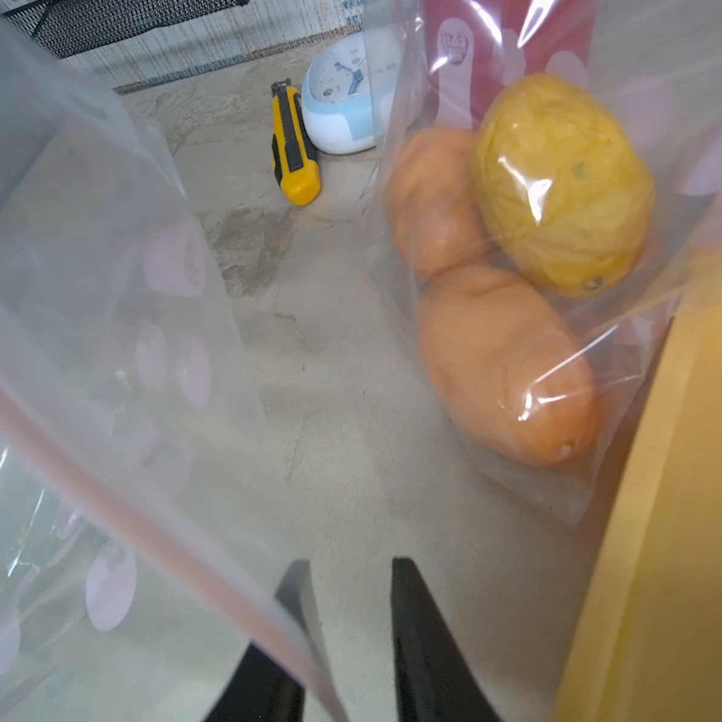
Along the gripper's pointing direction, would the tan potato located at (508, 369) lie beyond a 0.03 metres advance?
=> Yes
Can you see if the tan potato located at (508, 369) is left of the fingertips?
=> No
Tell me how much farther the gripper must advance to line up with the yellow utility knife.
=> Approximately 0.294 metres.
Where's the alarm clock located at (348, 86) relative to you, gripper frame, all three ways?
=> 0.006 metres to the left, 0.125 metres up and 0.320 metres forward, gripper frame.
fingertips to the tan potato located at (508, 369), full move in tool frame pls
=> In the end effector's frame, the offset from the fingertips to the tan potato located at (508, 369) is 0.055 metres to the right, 0.020 metres up and 0.065 metres forward.
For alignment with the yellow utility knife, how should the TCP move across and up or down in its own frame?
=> 0.047 metres to the left and 0.079 metres up, roughly.
